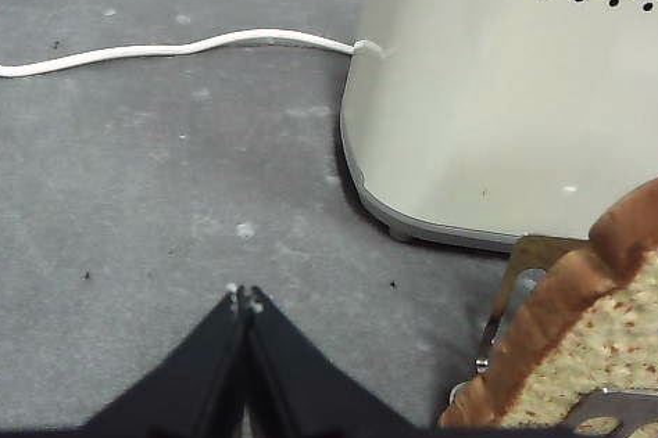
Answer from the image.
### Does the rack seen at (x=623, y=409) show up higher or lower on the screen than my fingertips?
lower

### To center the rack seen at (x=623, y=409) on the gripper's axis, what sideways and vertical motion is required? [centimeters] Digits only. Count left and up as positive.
-11.7, -6.3

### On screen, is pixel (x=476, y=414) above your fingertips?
no

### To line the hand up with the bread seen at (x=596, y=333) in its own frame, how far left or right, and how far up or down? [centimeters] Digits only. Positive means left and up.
-9.6, -2.8

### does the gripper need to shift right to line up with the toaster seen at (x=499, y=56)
yes

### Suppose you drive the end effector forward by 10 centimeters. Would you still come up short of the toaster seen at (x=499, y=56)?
yes

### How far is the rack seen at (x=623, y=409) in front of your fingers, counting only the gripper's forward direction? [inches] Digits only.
1.7

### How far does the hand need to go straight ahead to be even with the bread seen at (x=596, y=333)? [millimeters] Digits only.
32

